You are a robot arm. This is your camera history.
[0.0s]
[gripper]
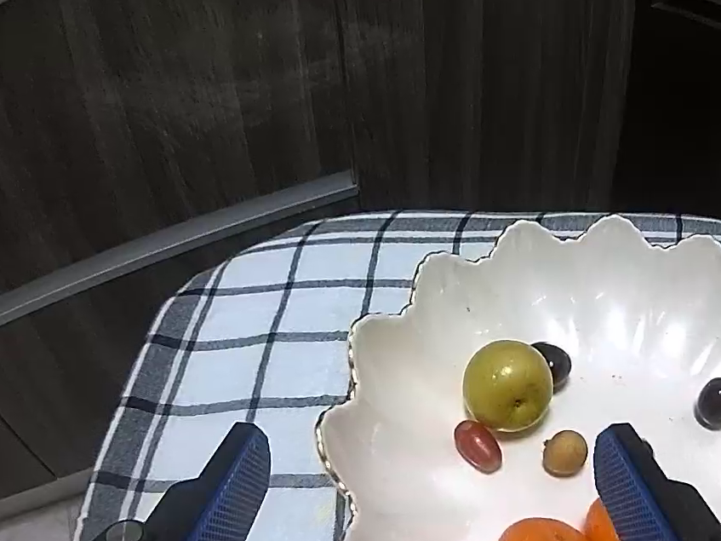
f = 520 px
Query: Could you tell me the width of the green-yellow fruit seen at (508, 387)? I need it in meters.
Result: 0.046 meters
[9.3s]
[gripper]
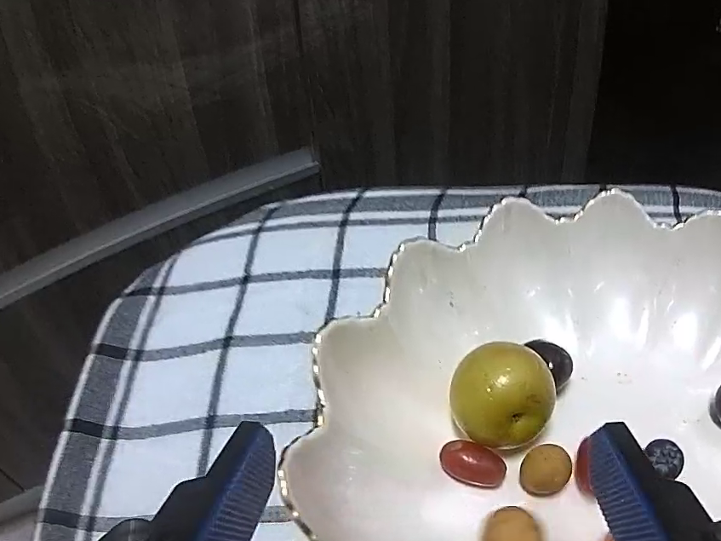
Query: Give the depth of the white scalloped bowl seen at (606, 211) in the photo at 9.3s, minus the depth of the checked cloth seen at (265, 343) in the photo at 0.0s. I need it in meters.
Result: -0.061 meters
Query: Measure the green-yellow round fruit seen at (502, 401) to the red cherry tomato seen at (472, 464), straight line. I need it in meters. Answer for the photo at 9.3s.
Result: 0.032 meters
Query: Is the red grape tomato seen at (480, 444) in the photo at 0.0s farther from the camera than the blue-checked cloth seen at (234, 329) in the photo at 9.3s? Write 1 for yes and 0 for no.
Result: 0
